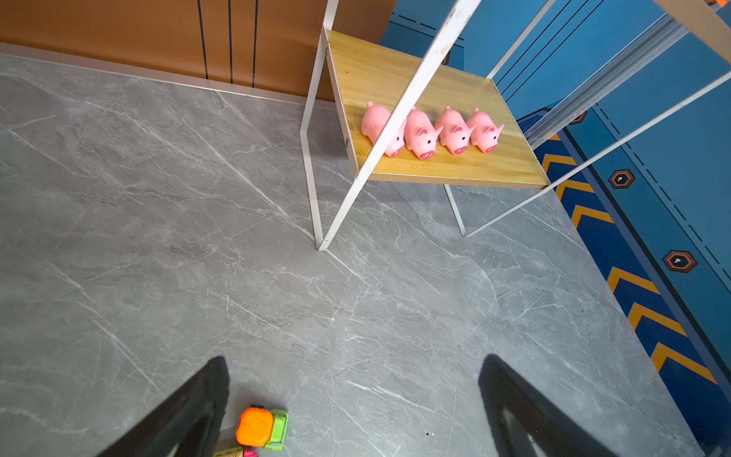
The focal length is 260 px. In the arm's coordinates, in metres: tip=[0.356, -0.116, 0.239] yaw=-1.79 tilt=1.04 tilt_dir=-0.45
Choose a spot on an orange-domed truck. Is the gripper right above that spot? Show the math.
Orange-domed truck: at (262, 427)
Where the gripper would land: (276, 380)
Gap right in the picture ~ -0.012 m
Gap up in the picture ~ -0.035 m
Picture right, in the arm's axes = (cos(yaw), sin(yaw)) = (cos(-1.79), sin(-1.79)) = (-0.217, -0.976)
Picture up, in the arm's axes = (-sin(yaw), cos(yaw)) = (0.976, -0.217)
Move = gap right * picture right + gap up * picture up = -0.012 * (-0.217, -0.976) + (-0.035) * (0.976, -0.217) = (-0.032, 0.019) m
Target = tip + move = (0.356, -0.116) + (-0.032, 0.019) = (0.324, -0.097) m
Distance to move = sqrt((-0.032)**2 + 0.019**2) = 0.037 m
Lined up (within 0.02 m)? 0.037 >= 0.02, so no
